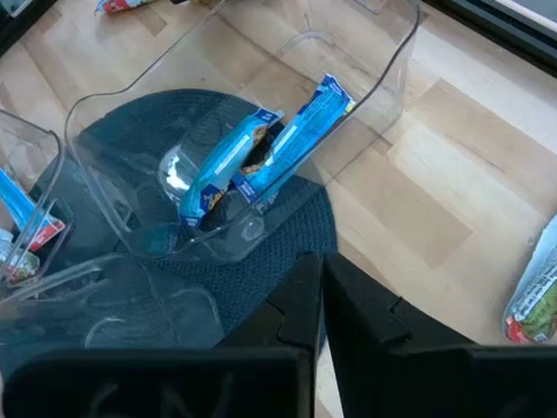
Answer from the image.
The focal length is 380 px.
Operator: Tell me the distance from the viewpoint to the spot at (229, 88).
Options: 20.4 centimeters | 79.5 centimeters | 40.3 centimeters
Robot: 40.3 centimeters
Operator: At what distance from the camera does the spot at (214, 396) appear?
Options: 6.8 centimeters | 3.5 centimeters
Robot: 3.5 centimeters
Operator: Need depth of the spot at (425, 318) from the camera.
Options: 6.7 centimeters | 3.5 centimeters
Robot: 6.7 centimeters
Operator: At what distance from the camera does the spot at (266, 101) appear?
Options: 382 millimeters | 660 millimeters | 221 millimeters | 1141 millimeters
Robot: 382 millimeters
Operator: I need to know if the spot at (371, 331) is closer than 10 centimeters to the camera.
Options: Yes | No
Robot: Yes
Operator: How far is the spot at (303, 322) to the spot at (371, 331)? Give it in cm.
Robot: 1.2 centimeters
